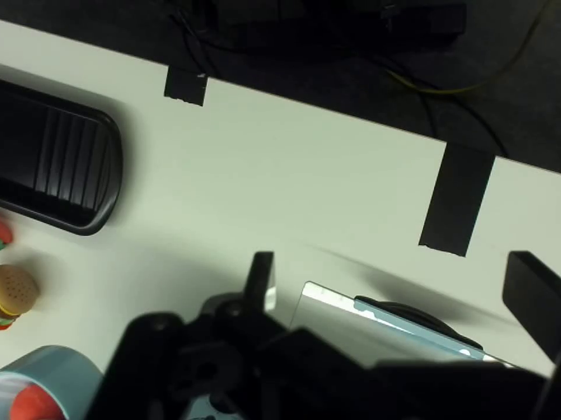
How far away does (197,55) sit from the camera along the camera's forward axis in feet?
4.31

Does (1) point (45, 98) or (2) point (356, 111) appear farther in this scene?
(2) point (356, 111)

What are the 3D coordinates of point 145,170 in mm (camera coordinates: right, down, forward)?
(-164, -48, 534)

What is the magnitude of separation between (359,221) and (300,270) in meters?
0.09

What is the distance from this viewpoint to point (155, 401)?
86 millimetres

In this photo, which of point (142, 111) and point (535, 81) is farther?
point (535, 81)

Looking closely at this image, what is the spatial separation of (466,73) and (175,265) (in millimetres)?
967

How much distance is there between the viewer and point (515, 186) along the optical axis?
16.59 inches

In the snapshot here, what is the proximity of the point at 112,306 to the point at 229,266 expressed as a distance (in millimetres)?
179

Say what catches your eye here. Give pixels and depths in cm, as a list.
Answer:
- handle (423, 314): 46.5 cm

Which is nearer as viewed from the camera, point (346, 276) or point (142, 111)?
point (346, 276)

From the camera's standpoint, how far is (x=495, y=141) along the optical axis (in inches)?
44.69

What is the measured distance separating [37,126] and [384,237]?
1.462 ft

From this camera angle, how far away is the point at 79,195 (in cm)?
55.2

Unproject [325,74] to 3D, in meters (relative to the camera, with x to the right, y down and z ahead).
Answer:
(0.129, -0.390, 1.227)

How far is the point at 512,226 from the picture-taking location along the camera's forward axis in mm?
429

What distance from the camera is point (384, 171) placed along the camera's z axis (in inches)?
17.91

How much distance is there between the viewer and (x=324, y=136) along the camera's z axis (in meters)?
0.47
